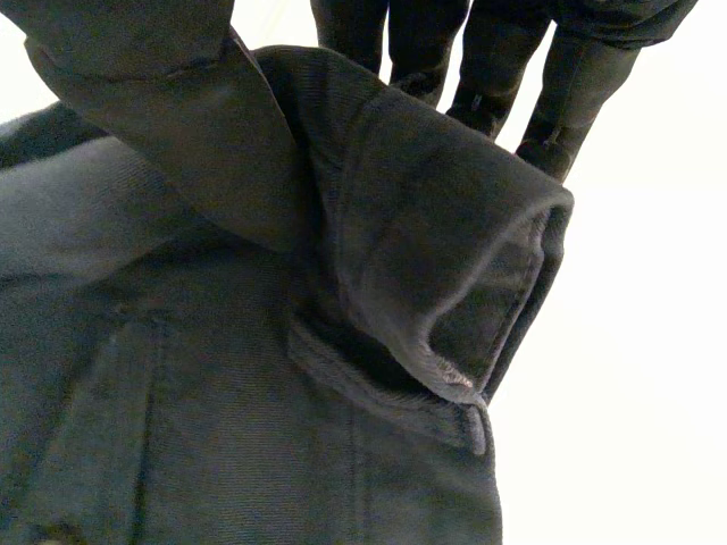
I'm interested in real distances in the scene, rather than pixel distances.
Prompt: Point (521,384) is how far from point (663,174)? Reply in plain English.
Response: Measured point to point, point (663,174) and point (521,384) are 37.3 centimeters apart.

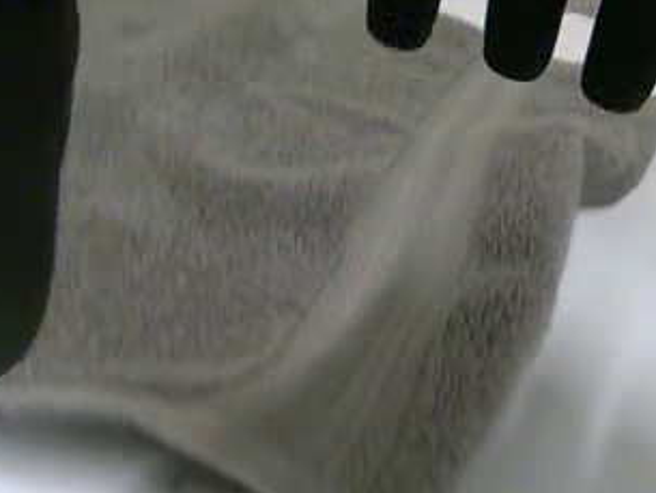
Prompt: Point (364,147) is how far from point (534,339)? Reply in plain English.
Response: Measured point to point, point (534,339) and point (364,147) are 11.8 centimeters apart.

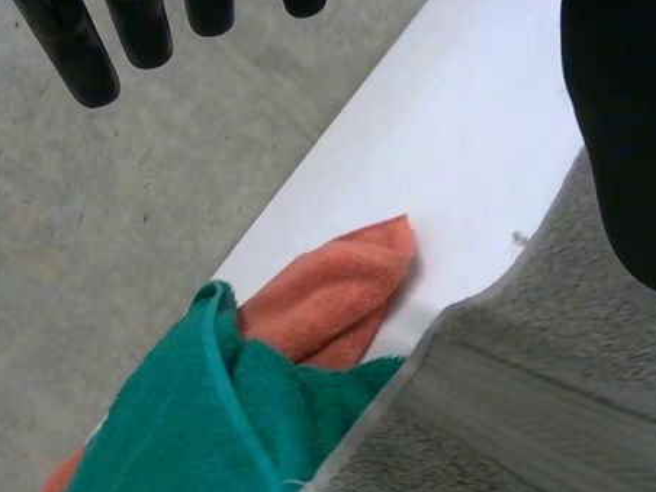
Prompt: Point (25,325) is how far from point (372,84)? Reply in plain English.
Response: Measured point to point, point (372,84) and point (25,325) are 47.1 centimeters apart.

